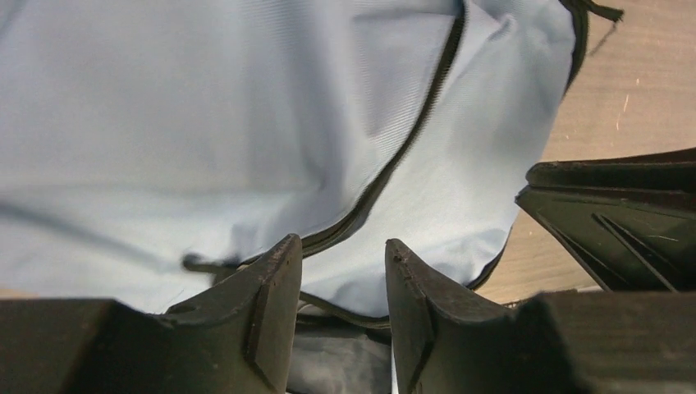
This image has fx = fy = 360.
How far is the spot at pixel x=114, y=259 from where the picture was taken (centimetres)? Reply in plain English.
The depth of the spot at pixel x=114, y=259 is 20.4 cm.

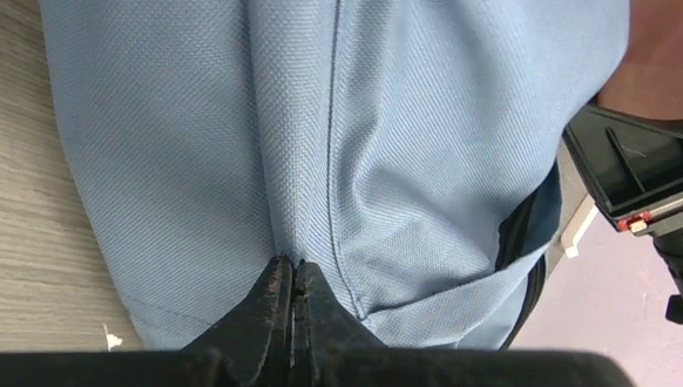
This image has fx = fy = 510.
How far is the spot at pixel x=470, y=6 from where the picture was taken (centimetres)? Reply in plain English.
The depth of the spot at pixel x=470, y=6 is 12.1 cm.

